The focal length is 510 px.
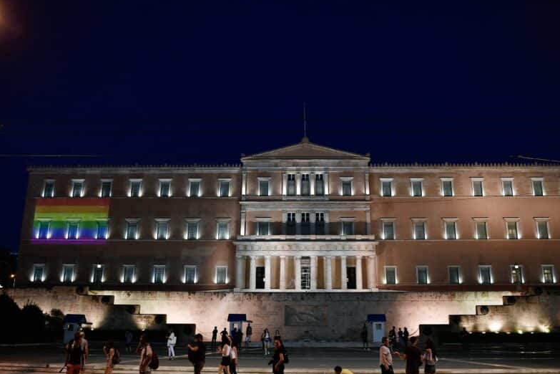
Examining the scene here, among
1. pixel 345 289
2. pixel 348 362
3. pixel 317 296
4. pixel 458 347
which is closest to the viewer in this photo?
pixel 348 362

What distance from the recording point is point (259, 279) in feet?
168

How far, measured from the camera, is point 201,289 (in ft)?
172

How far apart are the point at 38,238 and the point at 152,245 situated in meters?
12.3

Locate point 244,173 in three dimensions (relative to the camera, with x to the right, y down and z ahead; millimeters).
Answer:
(-3810, -1495, 55065)

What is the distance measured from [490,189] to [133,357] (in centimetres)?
4079

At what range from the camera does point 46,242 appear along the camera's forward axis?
55.5m

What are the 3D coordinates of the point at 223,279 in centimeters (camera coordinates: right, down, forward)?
(-573, 946, 5256)

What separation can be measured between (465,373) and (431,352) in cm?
582

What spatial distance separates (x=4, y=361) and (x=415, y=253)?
3901 cm

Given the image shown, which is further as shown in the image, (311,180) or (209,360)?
(311,180)

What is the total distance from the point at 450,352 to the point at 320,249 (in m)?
22.1

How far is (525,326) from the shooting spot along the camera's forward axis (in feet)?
126

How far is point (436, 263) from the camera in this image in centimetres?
5151

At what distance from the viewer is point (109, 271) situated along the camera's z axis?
5387 cm

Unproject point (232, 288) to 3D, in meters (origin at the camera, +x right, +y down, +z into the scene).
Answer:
(-4.77, 10.16, 51.61)

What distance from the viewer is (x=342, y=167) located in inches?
2118

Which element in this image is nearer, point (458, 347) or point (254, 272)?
point (458, 347)

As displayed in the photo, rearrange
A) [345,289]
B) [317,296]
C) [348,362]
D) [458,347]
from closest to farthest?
[348,362] → [458,347] → [317,296] → [345,289]

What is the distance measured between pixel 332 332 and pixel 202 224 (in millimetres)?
20117

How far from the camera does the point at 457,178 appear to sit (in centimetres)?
5355

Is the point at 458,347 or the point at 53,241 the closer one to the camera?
the point at 458,347

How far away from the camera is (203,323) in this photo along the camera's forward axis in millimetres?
42221
